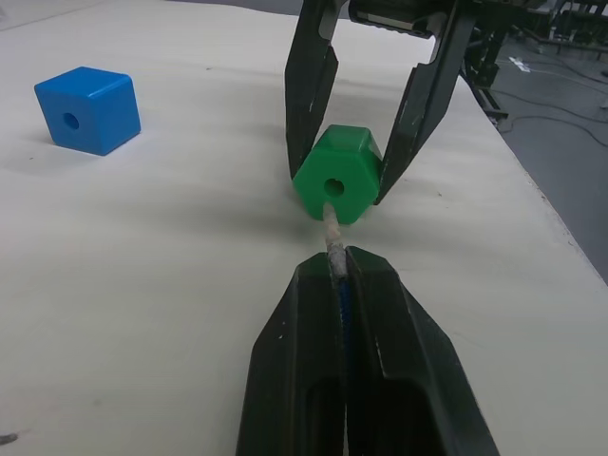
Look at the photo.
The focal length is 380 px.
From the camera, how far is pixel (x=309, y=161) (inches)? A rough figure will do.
5
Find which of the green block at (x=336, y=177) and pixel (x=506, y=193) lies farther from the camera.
pixel (x=506, y=193)
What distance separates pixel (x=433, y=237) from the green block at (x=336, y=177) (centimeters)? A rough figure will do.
5
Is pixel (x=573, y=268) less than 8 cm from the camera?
No.
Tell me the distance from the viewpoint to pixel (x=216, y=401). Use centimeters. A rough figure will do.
9
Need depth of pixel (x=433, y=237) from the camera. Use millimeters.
144
